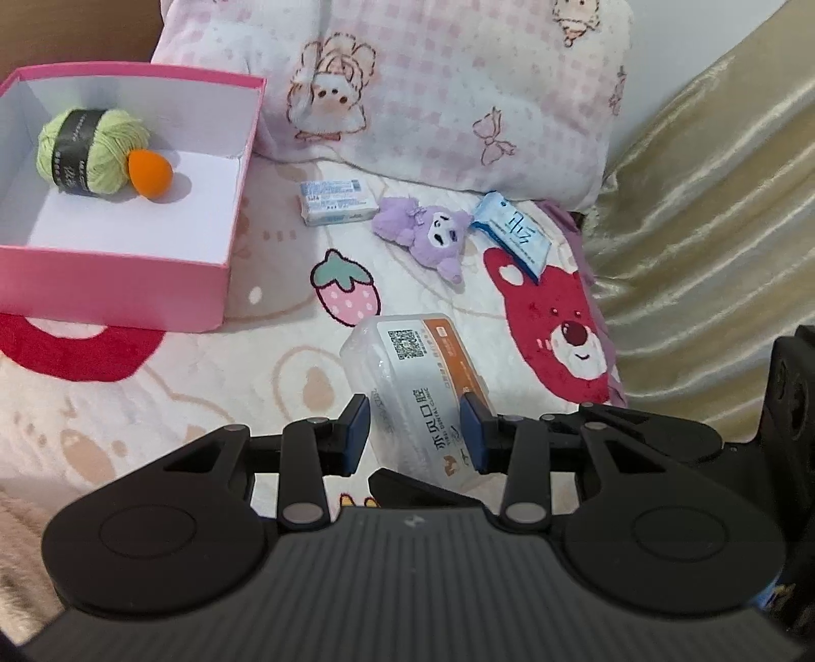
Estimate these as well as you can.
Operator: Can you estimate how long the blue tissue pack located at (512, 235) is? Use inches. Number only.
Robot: 4.9
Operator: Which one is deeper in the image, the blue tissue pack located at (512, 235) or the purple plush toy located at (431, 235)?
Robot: blue tissue pack
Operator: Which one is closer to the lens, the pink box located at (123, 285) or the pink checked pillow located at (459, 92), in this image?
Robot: pink box
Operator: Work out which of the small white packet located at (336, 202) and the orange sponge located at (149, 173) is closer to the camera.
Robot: orange sponge
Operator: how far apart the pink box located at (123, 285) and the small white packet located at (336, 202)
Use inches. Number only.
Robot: 9.0
